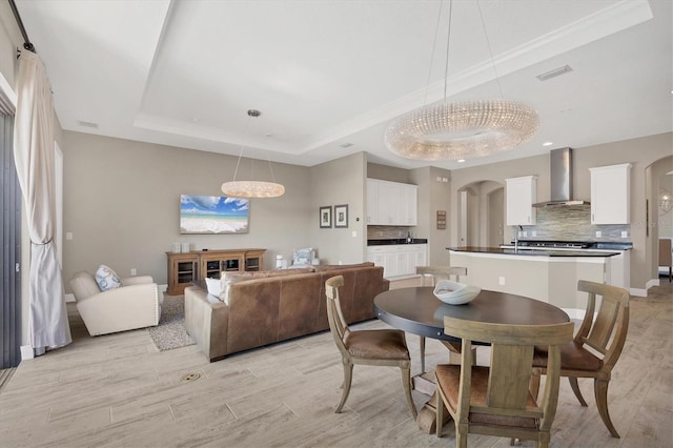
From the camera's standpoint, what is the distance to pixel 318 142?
20.3ft

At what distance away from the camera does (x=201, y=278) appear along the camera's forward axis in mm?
5918

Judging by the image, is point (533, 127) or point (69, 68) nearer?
point (533, 127)

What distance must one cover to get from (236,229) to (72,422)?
4.95 m

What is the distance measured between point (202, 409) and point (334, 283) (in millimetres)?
1266

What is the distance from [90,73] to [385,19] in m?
3.05

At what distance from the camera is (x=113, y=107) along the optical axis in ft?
13.9

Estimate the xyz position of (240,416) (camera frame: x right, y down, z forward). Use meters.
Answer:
(-0.64, 1.29, 2.09)

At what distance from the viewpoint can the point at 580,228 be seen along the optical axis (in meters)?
6.32

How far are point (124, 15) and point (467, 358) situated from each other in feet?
10.8

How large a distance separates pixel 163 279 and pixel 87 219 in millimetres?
1622

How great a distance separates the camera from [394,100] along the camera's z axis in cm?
441

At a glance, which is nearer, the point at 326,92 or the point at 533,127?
the point at 533,127

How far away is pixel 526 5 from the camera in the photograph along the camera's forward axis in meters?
2.54

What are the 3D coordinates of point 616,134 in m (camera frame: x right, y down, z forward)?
(4.75, -1.52, 5.31)

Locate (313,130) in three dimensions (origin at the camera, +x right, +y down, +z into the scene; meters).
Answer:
(-0.42, -1.74, 5.85)

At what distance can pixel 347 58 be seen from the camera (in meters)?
3.35

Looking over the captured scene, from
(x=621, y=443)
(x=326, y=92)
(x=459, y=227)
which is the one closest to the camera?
(x=621, y=443)

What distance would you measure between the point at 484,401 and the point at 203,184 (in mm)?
6342

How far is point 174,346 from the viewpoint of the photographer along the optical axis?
129 inches

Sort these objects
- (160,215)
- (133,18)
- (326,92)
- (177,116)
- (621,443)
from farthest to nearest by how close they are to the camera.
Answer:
(160,215) > (177,116) > (326,92) > (133,18) > (621,443)

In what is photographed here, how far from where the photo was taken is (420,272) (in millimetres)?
3164
